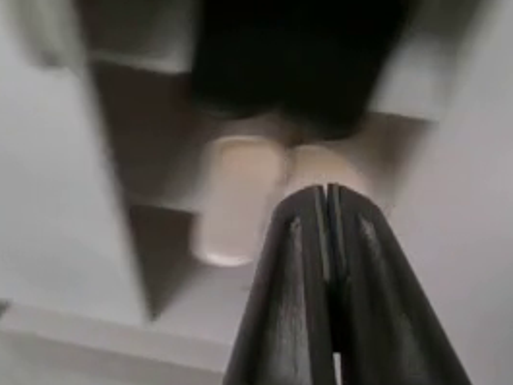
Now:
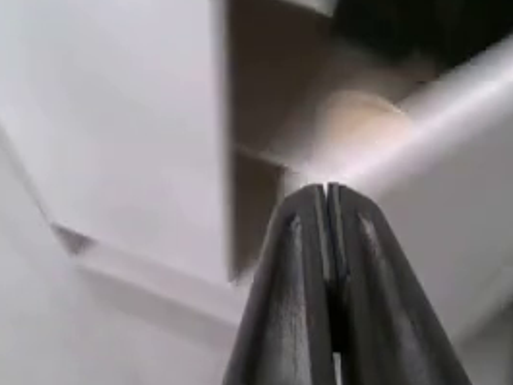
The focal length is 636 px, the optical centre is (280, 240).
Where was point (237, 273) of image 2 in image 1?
[153, 315]
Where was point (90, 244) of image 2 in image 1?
[7, 308]
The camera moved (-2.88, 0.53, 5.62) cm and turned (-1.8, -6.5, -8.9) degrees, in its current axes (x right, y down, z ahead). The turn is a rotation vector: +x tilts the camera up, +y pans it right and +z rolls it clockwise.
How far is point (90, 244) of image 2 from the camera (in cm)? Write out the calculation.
In image 1: (7, 308)
Lens distortion: small
With the camera's turn undone = (7, 308) rotated by (1.8, 6.5, 8.9) degrees = (84, 250)
Disparity in x = 84 - 90 = -6 px, too small to triangulate
Depth ≈ 100.2 cm
